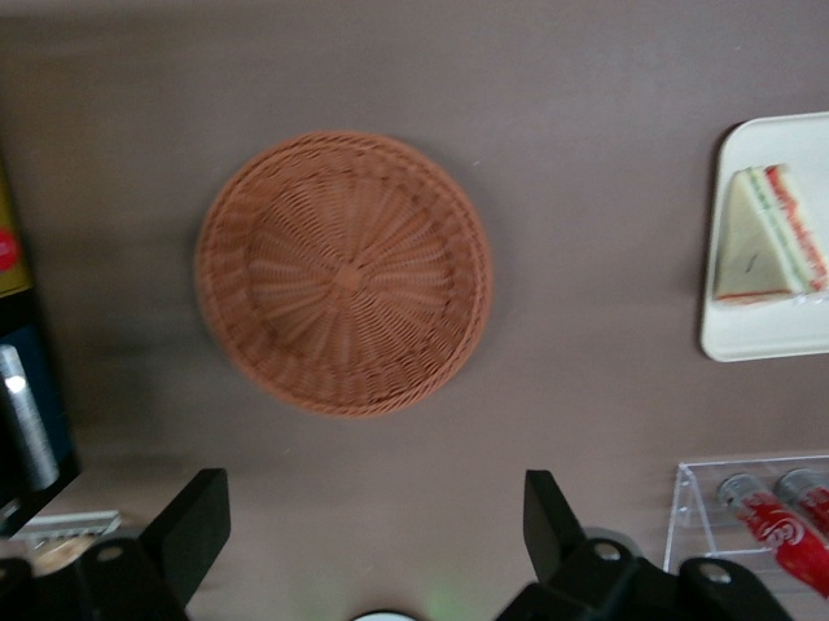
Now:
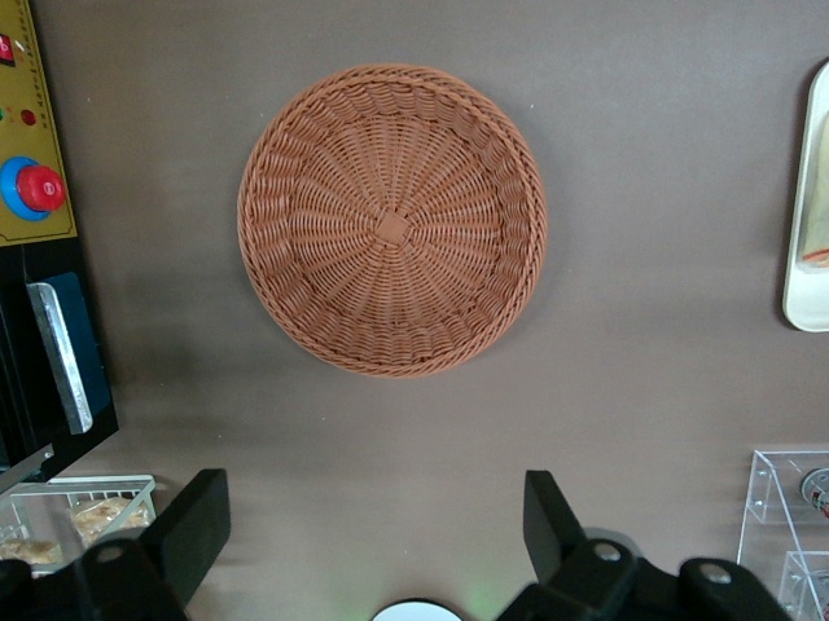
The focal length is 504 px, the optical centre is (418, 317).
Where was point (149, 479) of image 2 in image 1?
[115, 515]
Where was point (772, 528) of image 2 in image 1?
[694, 530]
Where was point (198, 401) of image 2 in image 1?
[162, 440]
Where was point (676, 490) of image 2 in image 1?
[613, 501]
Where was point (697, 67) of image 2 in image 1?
[623, 131]
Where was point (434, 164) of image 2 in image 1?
[386, 218]
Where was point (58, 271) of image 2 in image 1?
[17, 325]
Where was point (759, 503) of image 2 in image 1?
[684, 509]
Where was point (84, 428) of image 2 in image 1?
[48, 483]
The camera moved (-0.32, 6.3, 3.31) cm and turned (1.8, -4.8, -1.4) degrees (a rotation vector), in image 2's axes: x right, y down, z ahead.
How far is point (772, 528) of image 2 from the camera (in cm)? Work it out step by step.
In image 1: (694, 530)
Lens distortion: small
Without the rotation = (694, 530) rotated by (-1.8, 4.8, 1.4) degrees = (750, 568)
Parallax in y = 568 - 528 = 40 px
Pixels from centre = 568 - 317 = 251 px
Depth = (focal length * move down - pixels from centre * move ahead) / parallax = (504 * 6.3 - 251 * 3.31) / 40 = (3175.2 - 830.81) / 40 = 2344.39 / 40 = 58.6 cm
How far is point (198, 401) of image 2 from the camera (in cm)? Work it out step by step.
In image 1: (162, 440)
Lens distortion: small
Without the rotation = (162, 440) rotated by (-1.8, 4.8, 1.4) degrees = (208, 446)
Parallax in y = 446 - 401 = 45 px
Pixels from centre = 446 - 317 = 129 px
Depth = (focal length * move down - pixels from centre * move ahead) / parallax = (504 * 6.3 - 129 * 3.31) / 45 = (3175.2 - 426.99) / 45 = 2748.21 / 45 = 61.1 cm
